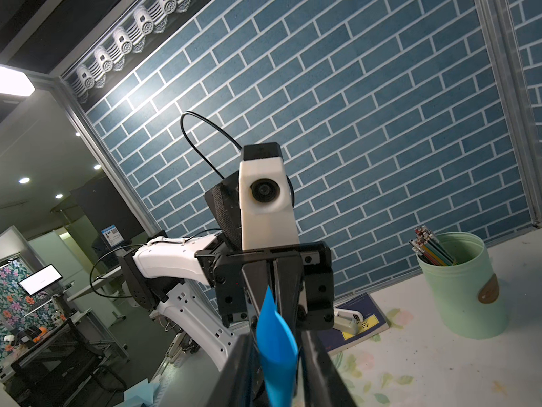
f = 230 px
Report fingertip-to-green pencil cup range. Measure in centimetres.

approximately 44.9cm

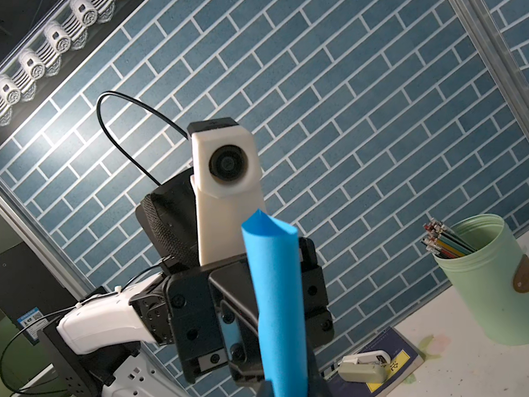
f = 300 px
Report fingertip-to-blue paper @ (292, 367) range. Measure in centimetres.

approximately 2.5cm

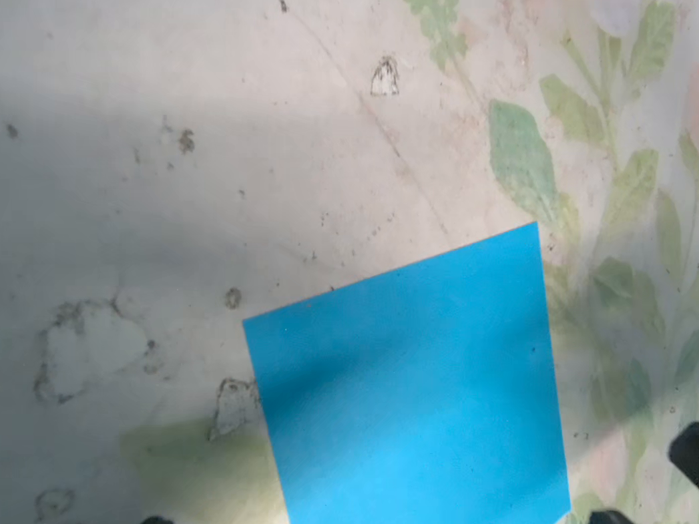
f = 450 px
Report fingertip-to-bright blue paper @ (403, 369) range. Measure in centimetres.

approximately 5.1cm

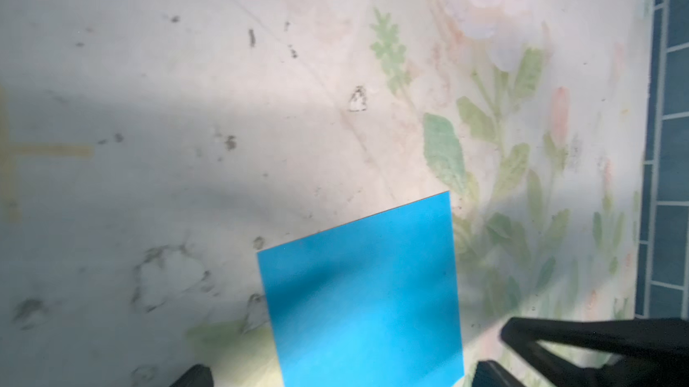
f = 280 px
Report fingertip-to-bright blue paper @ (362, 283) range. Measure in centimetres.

approximately 4.5cm

